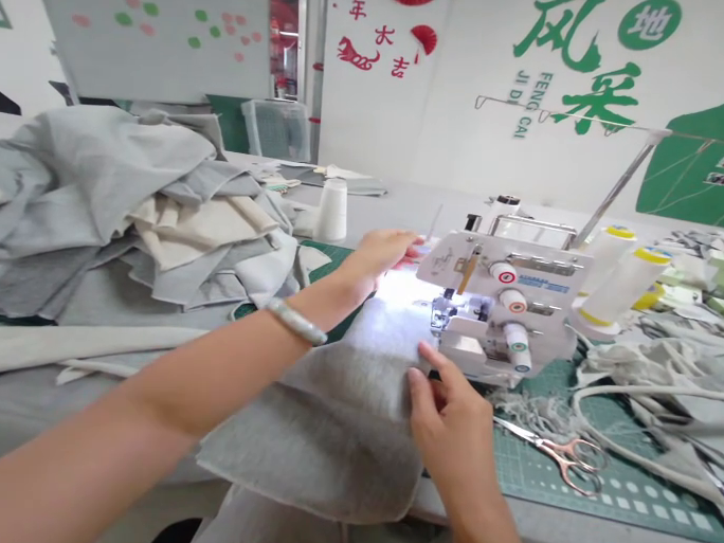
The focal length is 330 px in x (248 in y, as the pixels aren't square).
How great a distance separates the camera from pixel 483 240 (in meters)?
0.32

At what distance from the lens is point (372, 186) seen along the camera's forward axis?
1.17m

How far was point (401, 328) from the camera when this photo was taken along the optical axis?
359mm

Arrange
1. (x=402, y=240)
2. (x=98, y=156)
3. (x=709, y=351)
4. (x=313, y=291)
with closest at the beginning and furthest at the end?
(x=313, y=291)
(x=402, y=240)
(x=98, y=156)
(x=709, y=351)

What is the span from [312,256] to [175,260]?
0.774 feet

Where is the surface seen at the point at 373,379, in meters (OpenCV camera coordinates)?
(0.012, 0.131, 0.314)

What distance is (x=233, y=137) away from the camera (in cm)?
255.1

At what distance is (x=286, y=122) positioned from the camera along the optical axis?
2.73m

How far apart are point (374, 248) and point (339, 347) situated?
134 millimetres

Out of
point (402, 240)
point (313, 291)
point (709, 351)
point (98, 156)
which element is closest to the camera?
point (313, 291)

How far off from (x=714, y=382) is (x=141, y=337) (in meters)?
0.73

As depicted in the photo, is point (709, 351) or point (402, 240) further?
point (709, 351)

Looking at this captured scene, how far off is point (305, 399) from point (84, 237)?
0.35 meters

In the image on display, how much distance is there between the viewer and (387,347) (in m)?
0.33

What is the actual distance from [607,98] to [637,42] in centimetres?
44.9

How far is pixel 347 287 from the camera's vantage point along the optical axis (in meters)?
0.31

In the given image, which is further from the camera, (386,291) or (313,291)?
(386,291)

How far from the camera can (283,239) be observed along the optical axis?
57.8 centimetres

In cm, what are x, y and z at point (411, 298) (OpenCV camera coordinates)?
(6.2, 4.4, 40.8)

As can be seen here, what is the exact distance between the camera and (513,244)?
309mm

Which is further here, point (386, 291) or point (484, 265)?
point (386, 291)

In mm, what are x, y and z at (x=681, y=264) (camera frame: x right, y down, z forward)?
(823, -22, 763)

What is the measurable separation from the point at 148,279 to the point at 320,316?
29.9 centimetres
